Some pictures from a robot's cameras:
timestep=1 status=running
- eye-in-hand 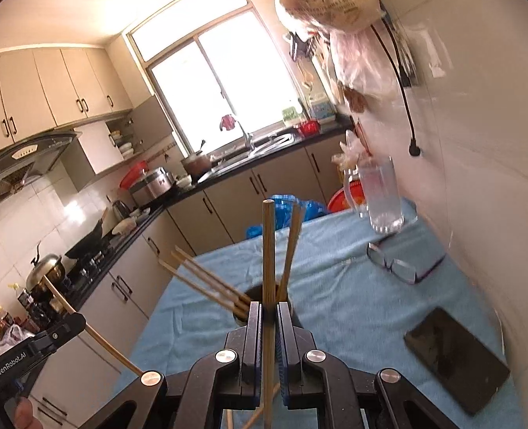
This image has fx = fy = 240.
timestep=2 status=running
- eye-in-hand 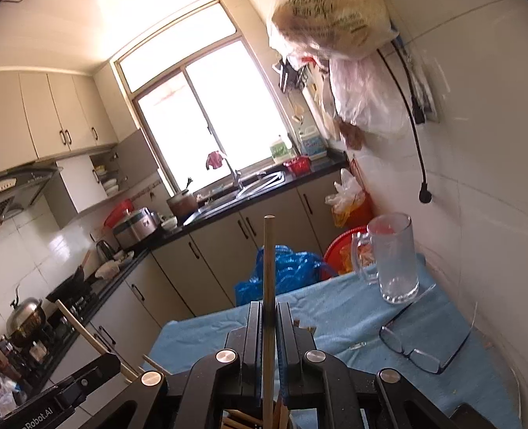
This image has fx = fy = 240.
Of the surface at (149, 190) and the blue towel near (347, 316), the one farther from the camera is the surface at (149, 190).
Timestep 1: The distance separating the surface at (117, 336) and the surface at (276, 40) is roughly 228.3 centimetres.
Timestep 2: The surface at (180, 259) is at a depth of 156.6 centimetres.
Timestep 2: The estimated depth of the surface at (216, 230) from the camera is 148.8 centimetres.
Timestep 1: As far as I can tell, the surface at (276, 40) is 158.6 centimetres from the camera.
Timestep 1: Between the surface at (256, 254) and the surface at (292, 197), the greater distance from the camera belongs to the surface at (292, 197).
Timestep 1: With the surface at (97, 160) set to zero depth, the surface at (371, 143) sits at -35.0 centimetres.
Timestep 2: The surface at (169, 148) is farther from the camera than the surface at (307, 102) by 45.2 centimetres.
